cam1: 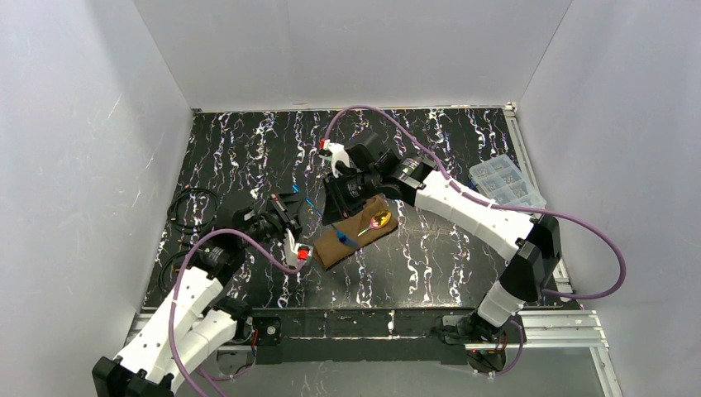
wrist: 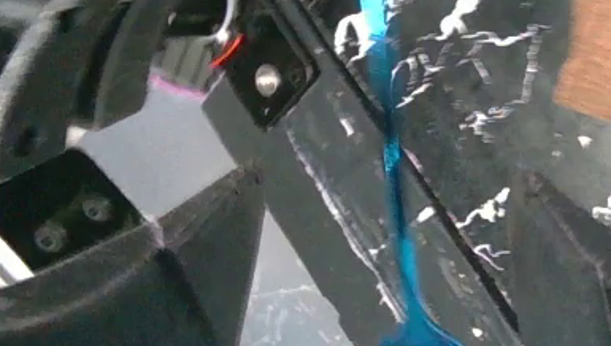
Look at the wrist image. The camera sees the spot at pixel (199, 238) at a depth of 109 mm.
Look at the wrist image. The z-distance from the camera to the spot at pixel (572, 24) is 324 mm.
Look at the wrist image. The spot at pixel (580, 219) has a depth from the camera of 104 mm.
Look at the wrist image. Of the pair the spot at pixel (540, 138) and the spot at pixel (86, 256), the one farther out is the spot at pixel (540, 138).
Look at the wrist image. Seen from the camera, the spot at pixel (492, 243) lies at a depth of 387 mm.
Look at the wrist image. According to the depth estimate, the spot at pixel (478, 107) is 372 mm from the camera.
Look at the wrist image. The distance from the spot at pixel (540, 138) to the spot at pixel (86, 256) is 294 mm.
